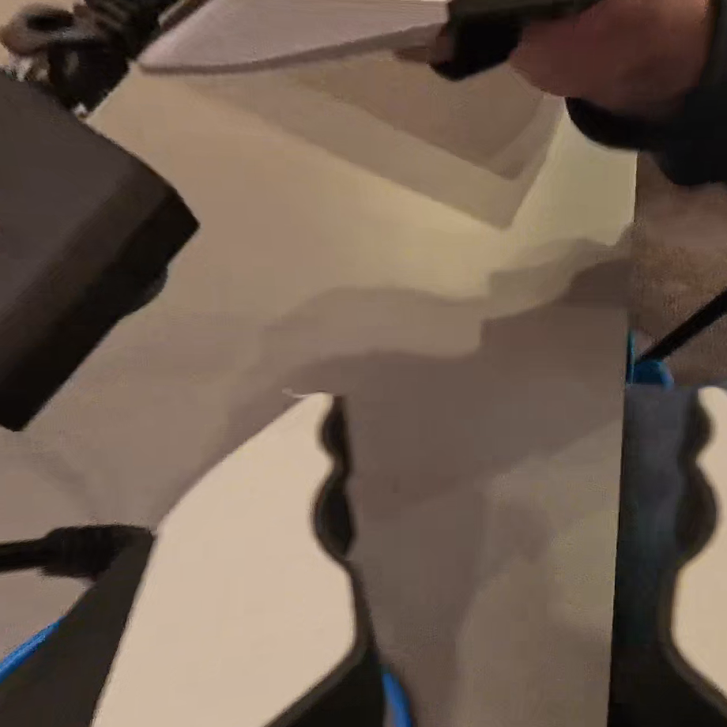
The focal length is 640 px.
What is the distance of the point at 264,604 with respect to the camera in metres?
0.080

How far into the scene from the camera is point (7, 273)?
123 mm

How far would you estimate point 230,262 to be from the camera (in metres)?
0.334

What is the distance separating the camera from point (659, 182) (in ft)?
4.372

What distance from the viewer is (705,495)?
0.085 meters

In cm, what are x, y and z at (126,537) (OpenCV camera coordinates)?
(-5.1, 4.1, 15.6)

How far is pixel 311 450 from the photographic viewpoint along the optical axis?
4.29 inches

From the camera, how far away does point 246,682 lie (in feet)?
0.228

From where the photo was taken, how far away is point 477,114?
15.52 inches

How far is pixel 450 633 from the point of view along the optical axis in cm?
25.8
